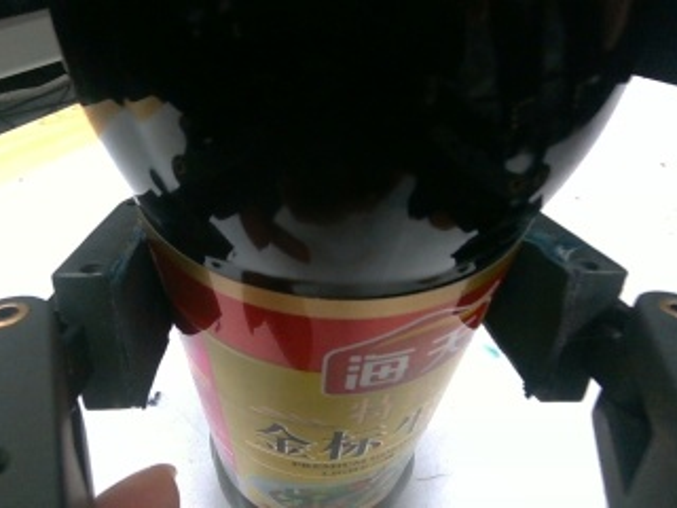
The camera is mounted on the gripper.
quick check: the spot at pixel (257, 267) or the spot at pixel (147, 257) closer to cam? the spot at pixel (257, 267)
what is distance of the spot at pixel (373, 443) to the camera 3.9 inches
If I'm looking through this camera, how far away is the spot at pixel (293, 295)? 2.6 inches
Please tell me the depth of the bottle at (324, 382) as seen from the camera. 3.2 inches
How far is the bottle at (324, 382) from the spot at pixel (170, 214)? 1.5 inches
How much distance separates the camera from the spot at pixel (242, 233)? 2.4 inches
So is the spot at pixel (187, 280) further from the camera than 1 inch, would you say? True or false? true
